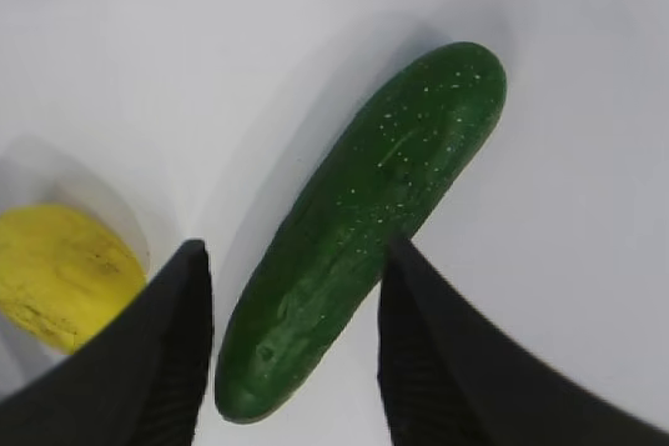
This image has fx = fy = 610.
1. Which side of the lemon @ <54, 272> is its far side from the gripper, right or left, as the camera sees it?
Left
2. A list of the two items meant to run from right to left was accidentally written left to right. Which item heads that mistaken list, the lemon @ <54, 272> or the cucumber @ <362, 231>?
The lemon
